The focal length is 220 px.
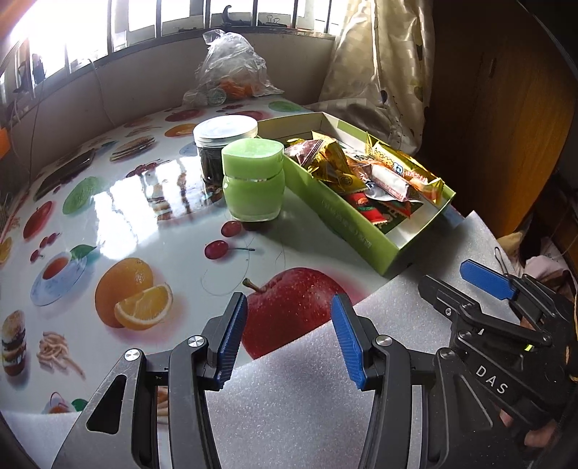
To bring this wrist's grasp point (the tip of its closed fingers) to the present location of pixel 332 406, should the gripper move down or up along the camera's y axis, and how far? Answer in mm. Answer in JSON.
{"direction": "down", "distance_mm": 62}

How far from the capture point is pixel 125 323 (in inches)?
5.04

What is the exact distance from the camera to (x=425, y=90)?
1.521ft

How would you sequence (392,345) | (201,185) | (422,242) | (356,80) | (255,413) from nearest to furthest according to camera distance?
(392,345)
(255,413)
(422,242)
(201,185)
(356,80)

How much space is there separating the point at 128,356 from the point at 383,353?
9.5 cm

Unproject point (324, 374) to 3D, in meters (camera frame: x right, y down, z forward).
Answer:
(0.022, 0.080, 0.117)

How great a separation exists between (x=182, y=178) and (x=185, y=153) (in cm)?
6.9

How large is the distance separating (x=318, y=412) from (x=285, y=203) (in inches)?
7.15

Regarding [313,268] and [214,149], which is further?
[214,149]

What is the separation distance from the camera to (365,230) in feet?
0.539

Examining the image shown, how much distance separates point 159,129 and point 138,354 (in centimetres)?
44.1

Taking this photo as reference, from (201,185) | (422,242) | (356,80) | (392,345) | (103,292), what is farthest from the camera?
(356,80)

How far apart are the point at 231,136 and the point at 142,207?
0.124m

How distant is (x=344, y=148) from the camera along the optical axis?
0.301 metres

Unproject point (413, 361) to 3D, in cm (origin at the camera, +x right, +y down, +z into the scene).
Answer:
(4.6, 4.3, 6.3)

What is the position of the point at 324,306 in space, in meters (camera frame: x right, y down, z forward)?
(0.027, 0.046, 0.154)

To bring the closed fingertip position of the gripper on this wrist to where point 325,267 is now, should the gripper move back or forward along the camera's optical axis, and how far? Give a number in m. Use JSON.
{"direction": "forward", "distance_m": 0.044}

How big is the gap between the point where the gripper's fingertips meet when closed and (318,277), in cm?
4.6

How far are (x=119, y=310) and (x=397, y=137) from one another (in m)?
0.746

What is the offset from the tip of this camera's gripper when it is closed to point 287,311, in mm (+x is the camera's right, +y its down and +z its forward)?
(0, 13, 19)

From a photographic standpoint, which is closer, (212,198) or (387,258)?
(387,258)

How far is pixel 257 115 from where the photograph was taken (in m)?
0.389

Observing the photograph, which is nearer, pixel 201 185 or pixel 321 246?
pixel 321 246

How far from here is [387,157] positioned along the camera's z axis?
0.778 ft

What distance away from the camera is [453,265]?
0.174m

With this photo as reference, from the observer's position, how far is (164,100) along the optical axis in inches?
17.86

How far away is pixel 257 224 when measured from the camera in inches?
7.83
